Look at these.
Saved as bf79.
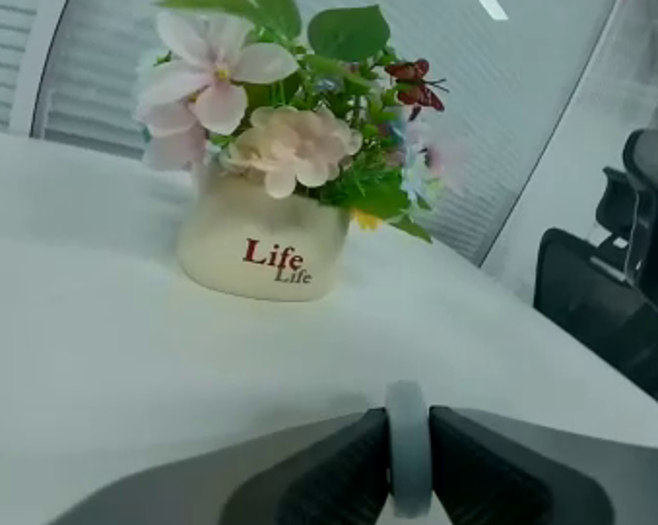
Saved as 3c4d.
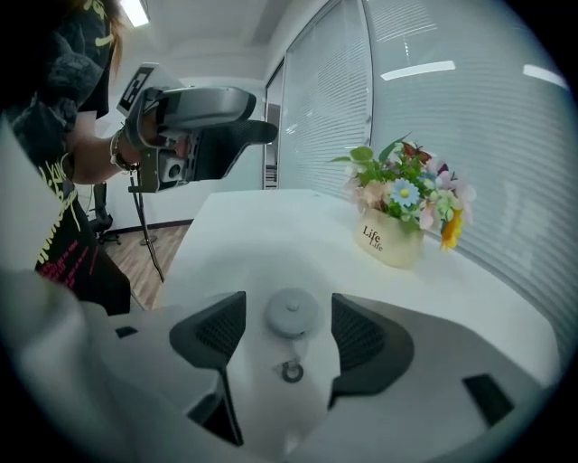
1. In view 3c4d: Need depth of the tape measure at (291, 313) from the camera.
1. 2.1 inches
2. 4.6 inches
2.
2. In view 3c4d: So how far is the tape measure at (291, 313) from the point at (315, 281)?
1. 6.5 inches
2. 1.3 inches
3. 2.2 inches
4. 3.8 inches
3.
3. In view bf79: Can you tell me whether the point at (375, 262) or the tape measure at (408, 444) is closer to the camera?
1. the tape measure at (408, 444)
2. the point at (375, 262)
1.
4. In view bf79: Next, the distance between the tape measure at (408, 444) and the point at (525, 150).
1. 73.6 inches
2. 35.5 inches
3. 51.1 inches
2.
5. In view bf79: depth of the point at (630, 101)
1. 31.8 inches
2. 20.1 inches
1.
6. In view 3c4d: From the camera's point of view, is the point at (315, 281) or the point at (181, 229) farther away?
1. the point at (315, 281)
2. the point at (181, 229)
2.
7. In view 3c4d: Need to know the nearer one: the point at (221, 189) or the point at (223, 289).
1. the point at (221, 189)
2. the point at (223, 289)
2.
